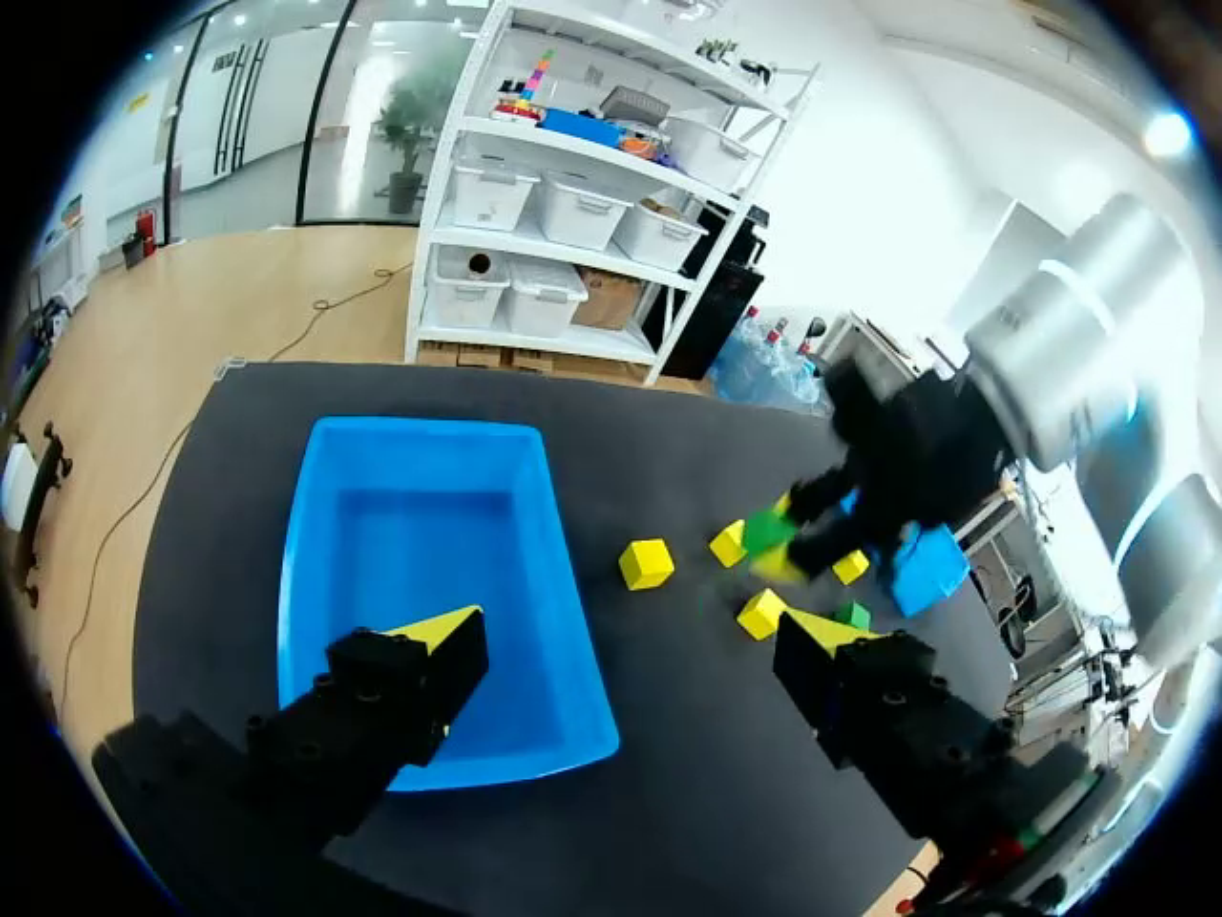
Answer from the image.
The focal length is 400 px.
1. I'm curious how wide the yellow cube at (646, 564) is. In centimeters, please.
3.8 centimetres
2. Of the two, the yellow cube at (646, 564) and the small green cube at (850, 612), which one is farther back?
the small green cube
